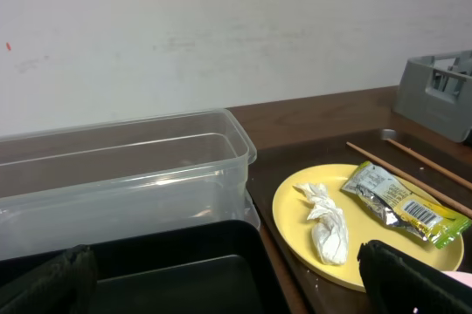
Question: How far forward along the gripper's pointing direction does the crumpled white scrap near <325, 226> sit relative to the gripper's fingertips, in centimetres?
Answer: 15.5 centimetres more.

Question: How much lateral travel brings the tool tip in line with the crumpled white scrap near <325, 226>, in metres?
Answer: Something like 0.101 metres right.

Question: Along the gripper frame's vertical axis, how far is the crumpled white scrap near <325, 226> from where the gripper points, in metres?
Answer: It's 0.115 metres down in the gripper's frame.

